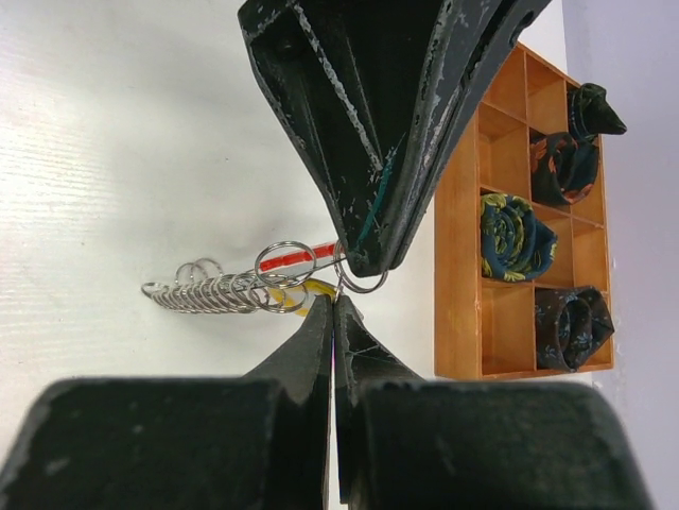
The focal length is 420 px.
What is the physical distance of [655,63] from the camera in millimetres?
522

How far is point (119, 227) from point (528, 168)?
373mm

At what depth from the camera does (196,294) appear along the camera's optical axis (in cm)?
20.1

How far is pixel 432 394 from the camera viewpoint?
33 millimetres

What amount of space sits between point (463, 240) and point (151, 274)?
25.5 cm

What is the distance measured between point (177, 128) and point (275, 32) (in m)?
0.178

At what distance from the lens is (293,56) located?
4.77 inches

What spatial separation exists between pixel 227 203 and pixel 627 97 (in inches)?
21.96

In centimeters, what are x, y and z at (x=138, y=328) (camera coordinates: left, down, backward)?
(11.8, 4.3, -24.3)

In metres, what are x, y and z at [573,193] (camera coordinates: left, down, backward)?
(-0.243, -0.065, -0.426)

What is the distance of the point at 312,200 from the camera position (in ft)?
1.053

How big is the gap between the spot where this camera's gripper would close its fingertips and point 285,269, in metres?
0.024

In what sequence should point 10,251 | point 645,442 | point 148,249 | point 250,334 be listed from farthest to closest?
point 645,442 > point 250,334 > point 148,249 > point 10,251

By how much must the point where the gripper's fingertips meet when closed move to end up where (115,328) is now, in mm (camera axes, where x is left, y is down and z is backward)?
(127, 25, -87)

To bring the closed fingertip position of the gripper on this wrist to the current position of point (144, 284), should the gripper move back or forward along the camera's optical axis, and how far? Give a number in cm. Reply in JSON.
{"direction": "forward", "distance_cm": 9.8}

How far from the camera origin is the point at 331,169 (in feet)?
0.415

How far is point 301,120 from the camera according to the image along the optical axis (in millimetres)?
126

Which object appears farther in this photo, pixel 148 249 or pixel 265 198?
pixel 265 198

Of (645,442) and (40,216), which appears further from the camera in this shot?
(645,442)

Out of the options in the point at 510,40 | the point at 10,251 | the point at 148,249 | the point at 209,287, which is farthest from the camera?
the point at 148,249

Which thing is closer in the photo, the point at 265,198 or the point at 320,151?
the point at 320,151

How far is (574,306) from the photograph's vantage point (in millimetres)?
428

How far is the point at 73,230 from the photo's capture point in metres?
0.229

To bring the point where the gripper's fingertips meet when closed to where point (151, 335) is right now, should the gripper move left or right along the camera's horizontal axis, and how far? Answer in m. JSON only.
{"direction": "left", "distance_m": 0.111}

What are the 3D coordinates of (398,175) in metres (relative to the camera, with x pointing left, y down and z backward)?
(-0.016, -0.022, -0.111)

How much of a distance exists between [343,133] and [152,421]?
0.330ft

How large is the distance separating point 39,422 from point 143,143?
0.843 feet
